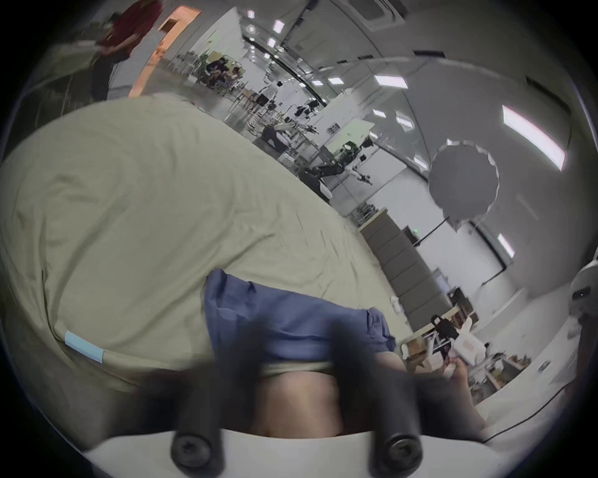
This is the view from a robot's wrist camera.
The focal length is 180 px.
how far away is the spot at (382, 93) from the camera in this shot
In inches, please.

Around 179.4 inches

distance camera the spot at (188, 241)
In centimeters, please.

Around 25.8 centimeters

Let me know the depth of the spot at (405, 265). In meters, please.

Around 1.301 meters

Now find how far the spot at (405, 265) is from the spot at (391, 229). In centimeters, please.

Around 38.3 centimeters

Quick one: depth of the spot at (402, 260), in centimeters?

Around 133.6 centimeters

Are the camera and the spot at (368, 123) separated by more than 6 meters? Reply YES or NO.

NO

